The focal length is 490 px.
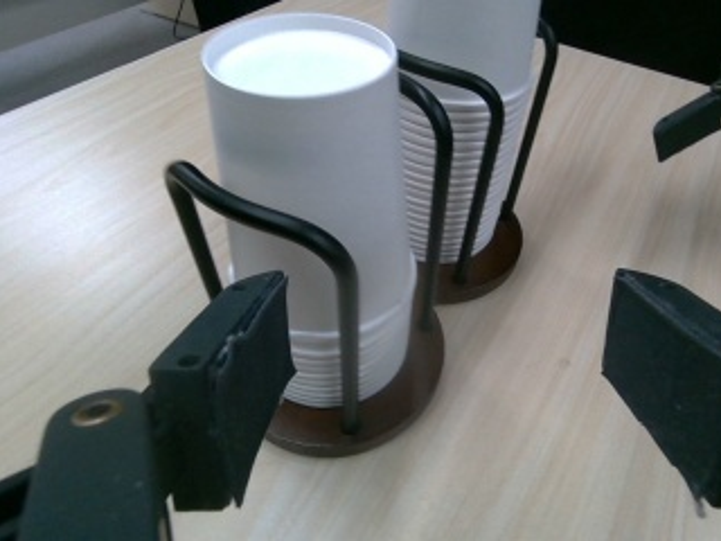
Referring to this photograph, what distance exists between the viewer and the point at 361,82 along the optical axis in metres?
0.130

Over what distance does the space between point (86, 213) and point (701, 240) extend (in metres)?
0.401

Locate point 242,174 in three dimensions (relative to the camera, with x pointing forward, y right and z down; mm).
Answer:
(143, -34, -27)

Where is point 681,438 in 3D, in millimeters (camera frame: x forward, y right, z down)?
(72, 50, 26)

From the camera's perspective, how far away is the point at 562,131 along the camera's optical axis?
0.395 m

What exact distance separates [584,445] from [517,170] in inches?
5.99

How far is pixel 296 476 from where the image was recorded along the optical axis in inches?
8.18

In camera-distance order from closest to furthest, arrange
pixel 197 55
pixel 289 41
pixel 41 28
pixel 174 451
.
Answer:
pixel 174 451, pixel 289 41, pixel 197 55, pixel 41 28

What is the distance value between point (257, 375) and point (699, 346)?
70 millimetres

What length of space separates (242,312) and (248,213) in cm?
4.8

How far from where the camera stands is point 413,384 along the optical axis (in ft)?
0.736

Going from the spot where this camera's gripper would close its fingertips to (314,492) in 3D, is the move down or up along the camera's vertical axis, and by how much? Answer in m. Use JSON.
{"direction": "down", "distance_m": 0.084}

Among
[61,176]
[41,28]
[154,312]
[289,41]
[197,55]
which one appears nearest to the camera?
[289,41]

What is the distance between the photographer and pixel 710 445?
6.5 cm

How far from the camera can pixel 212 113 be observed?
14.1cm

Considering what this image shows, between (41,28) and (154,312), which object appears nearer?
(154,312)

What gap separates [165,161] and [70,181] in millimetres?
60

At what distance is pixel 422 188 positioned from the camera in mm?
240

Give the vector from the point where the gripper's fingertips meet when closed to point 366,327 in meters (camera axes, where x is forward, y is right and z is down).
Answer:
(0.075, -0.017, 0.014)

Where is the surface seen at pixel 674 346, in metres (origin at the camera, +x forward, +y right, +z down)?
(0.072, 0.049, 0.012)

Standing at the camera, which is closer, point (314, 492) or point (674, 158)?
point (314, 492)

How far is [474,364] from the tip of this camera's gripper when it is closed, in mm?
143

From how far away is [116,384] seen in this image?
238mm

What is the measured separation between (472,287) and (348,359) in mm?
121

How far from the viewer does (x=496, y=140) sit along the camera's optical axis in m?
0.199

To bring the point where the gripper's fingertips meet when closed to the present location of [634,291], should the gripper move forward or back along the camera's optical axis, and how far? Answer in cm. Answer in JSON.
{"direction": "back", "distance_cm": 2.9}
